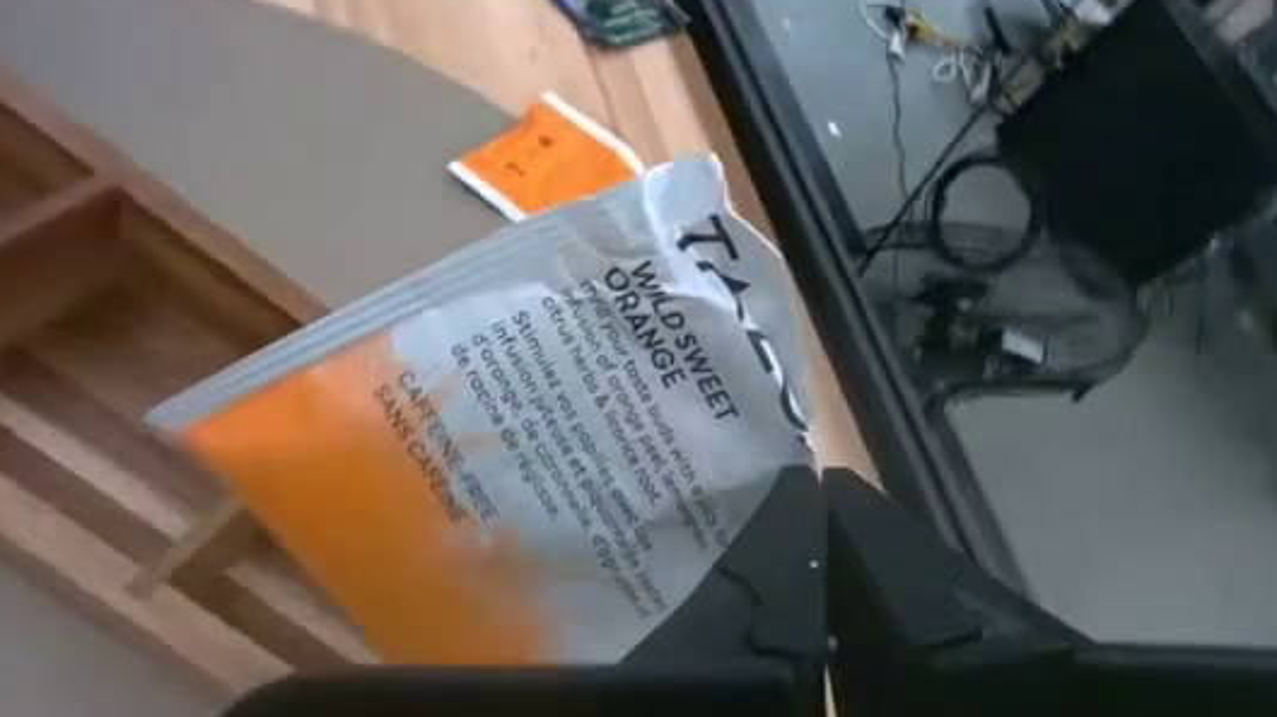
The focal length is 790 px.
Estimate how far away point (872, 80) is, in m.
2.14
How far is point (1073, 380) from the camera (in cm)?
124.3
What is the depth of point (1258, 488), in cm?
220.5
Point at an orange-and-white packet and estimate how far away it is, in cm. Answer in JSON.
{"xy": [505, 445], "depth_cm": 10.0}
